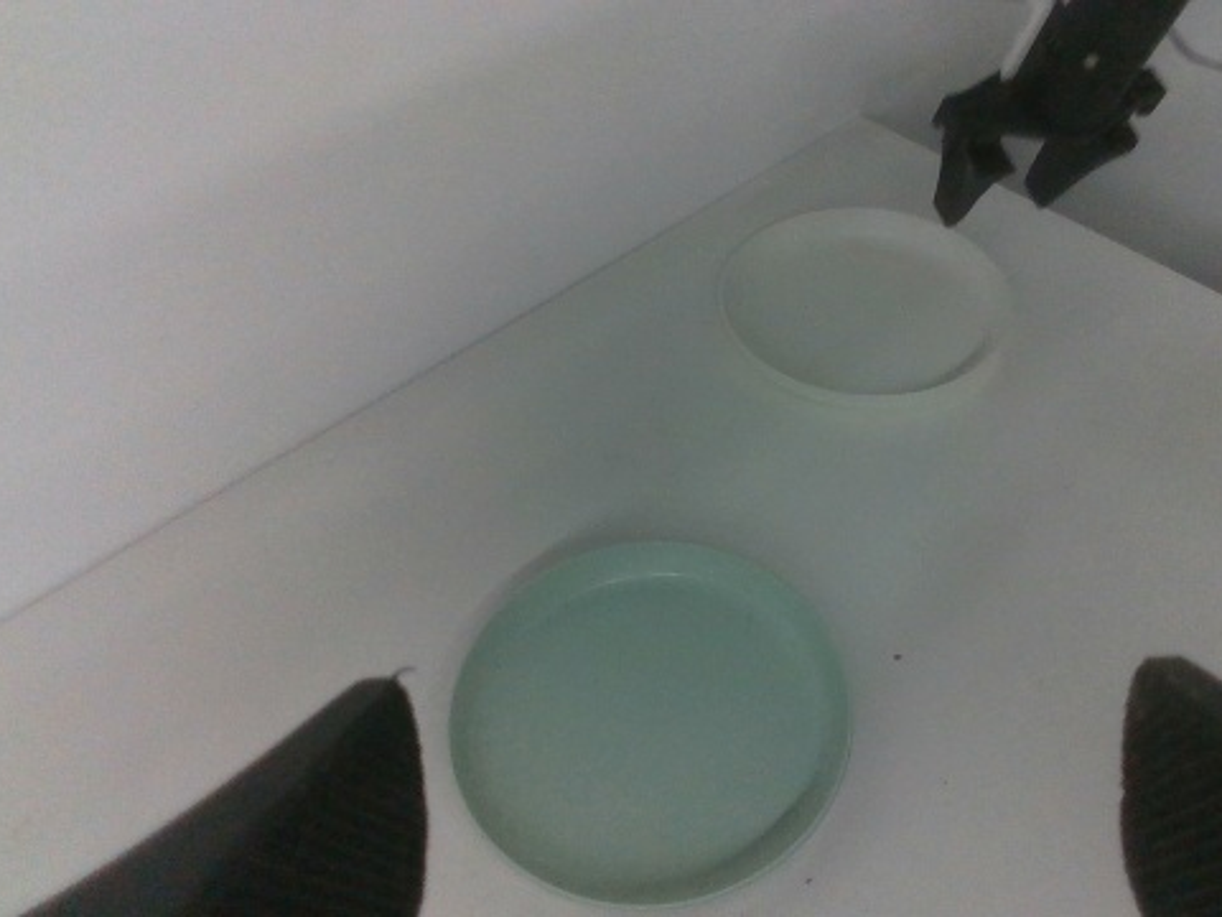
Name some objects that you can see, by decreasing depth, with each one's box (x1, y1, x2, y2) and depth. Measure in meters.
- white plate: [720, 209, 1011, 402], 0.768 m
- green plate: [451, 543, 850, 904], 0.570 m

